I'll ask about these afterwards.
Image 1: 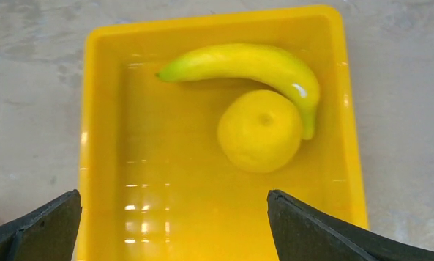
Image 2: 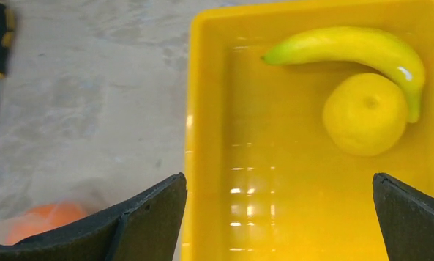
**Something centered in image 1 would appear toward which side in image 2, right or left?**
right

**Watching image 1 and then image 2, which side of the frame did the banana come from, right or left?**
left

